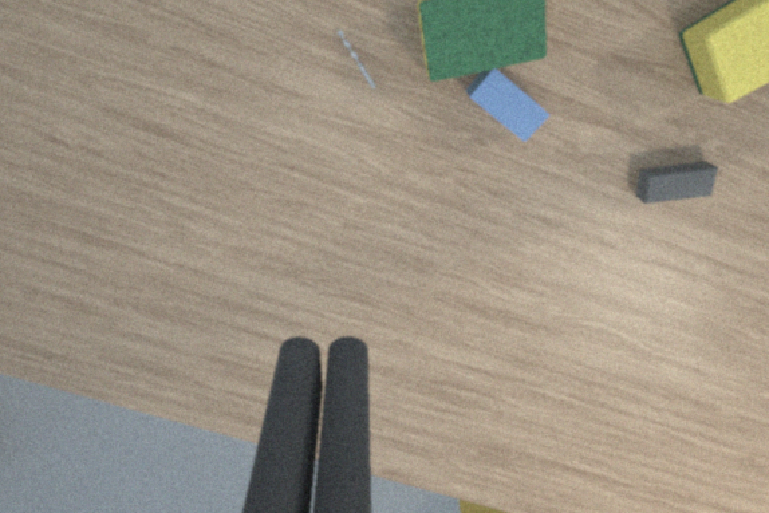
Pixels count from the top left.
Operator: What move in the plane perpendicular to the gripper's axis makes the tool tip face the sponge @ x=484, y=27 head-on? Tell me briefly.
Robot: That's 4.1 inches to the right and 2.5 inches up.
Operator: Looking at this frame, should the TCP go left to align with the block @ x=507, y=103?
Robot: No.
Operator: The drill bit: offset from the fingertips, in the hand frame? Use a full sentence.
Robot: The drill bit is 0.3 inches to the right, 1.2 inches up and 12.6 inches forward.
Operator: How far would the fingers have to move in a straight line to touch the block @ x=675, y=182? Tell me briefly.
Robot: My estimate: 16.6 inches.
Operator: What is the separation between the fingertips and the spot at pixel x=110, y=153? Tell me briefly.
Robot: About 16.7 inches straight-line.
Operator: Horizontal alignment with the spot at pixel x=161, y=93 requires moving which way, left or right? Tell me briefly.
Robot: Left, I think.
